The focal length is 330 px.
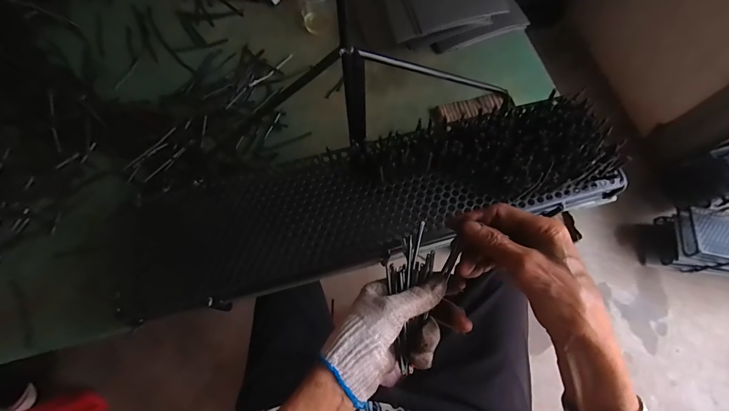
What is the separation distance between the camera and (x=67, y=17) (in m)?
0.580

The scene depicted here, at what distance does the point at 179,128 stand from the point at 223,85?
105 mm

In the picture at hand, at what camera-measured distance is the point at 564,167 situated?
0.376 meters

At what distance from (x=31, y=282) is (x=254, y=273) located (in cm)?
33.2

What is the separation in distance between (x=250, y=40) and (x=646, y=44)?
1.177 m

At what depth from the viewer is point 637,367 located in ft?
3.188

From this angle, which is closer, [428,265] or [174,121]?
[428,265]

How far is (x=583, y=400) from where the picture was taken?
278 millimetres

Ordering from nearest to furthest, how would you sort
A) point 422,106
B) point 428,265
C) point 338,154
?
point 428,265 → point 338,154 → point 422,106

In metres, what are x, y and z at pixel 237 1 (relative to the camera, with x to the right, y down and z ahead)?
(-0.233, -0.373, 0.612)

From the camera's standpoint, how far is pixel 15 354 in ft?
1.386

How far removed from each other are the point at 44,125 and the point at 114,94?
0.101 meters

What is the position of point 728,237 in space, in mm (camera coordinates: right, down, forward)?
(1042, 90, 955)

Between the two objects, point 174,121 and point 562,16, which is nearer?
point 174,121

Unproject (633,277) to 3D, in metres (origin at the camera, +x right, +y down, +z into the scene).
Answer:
(0.854, 0.227, 1.058)

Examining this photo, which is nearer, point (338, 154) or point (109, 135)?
point (338, 154)

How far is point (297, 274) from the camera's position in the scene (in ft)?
1.210

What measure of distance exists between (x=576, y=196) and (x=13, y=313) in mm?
733

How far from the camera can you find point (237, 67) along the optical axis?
564 millimetres

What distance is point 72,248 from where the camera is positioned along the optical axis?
45.6 cm

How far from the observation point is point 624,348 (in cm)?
100.9

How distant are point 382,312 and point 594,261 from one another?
3.599 feet

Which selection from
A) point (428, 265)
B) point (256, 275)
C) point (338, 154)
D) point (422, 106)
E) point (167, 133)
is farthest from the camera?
point (422, 106)
